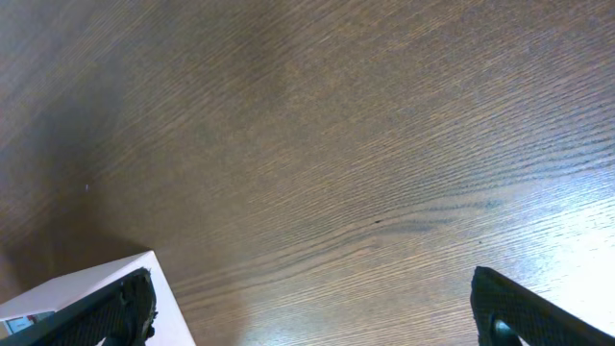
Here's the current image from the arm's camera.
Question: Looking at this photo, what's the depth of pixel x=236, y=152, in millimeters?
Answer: 283 mm.

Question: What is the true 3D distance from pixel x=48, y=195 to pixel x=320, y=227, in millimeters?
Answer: 343 mm.

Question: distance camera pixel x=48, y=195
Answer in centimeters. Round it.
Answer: 38 cm.

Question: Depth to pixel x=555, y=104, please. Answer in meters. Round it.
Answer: 0.20 m.

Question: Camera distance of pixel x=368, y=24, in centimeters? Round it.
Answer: 23 cm.

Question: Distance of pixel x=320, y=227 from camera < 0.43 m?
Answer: Yep.

